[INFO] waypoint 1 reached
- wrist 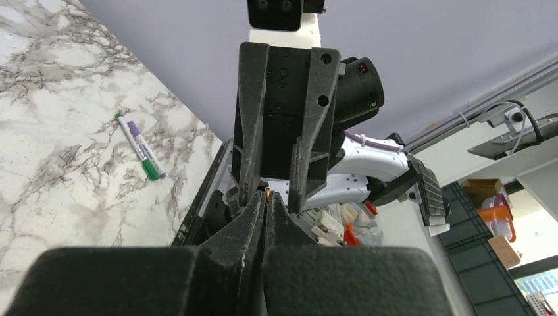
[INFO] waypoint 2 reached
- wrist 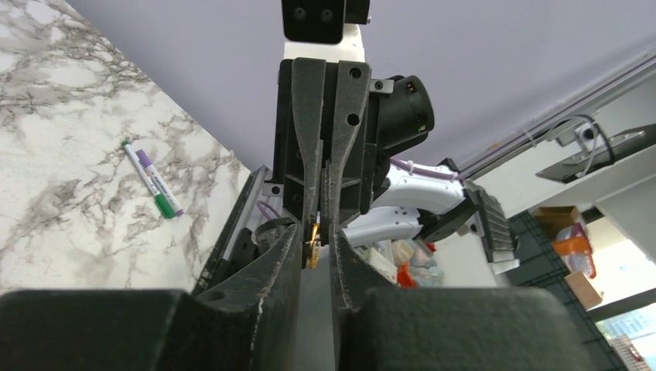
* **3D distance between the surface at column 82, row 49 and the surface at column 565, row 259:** 285.0 cm.
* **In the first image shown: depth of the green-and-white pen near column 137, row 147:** 51.7 cm.
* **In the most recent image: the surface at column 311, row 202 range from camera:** 16.6 cm.
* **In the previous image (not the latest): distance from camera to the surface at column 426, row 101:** 69.8 cm.
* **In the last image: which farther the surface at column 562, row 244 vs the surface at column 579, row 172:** The surface at column 562, row 244.
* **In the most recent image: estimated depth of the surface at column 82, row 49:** 55.7 cm.
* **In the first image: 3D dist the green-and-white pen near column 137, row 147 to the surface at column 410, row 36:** 60.6 cm.
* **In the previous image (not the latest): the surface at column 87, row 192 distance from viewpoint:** 41.1 cm.
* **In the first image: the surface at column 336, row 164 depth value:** 38.5 cm.
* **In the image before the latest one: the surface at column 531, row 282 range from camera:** 226.1 cm.
